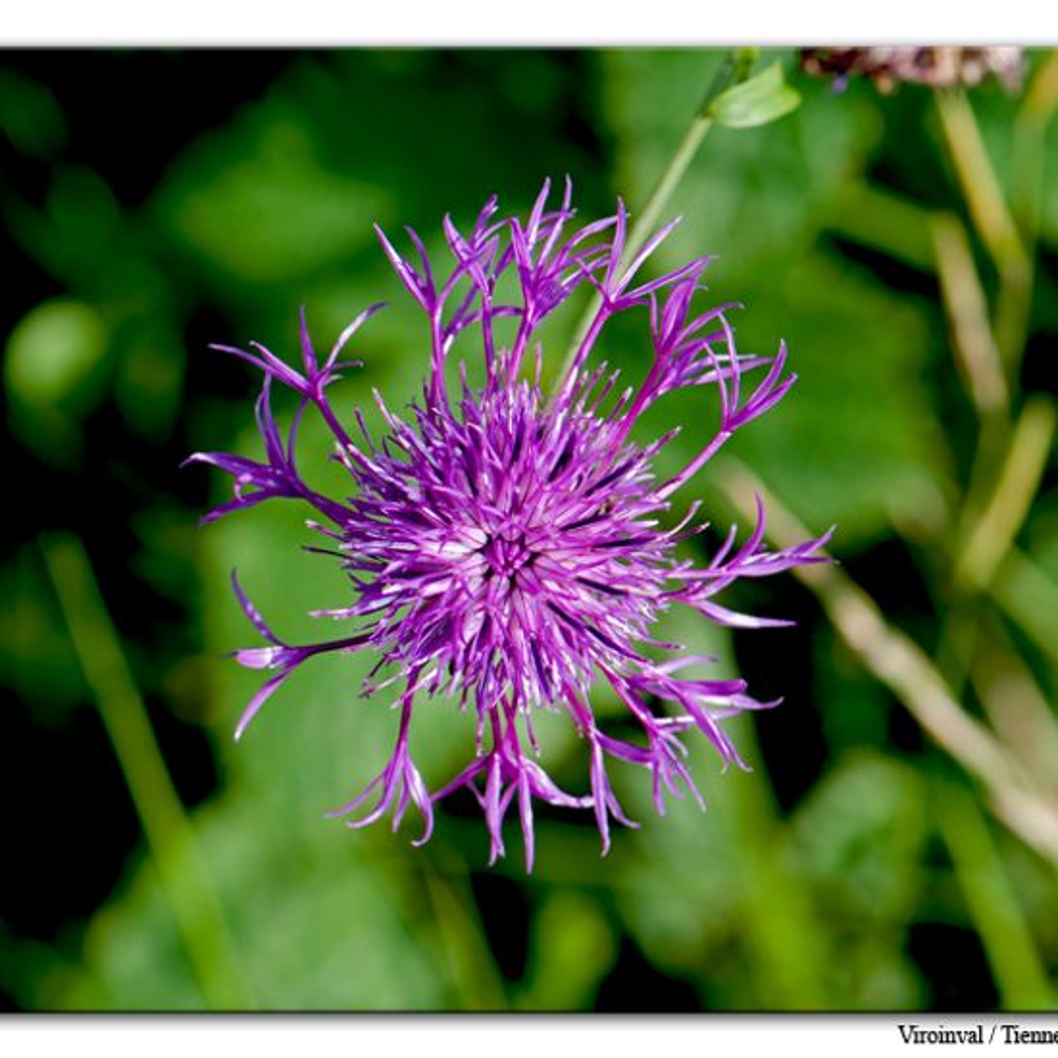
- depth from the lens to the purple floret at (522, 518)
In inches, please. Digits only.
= 5.9
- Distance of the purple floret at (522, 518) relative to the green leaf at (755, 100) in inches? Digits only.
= 1.6
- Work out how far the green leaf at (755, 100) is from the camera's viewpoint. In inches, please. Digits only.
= 6.3
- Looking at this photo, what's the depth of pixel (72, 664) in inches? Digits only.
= 8.1
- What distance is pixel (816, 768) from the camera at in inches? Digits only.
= 8.1
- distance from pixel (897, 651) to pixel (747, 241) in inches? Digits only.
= 1.8
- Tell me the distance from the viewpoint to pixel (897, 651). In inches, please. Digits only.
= 8.0
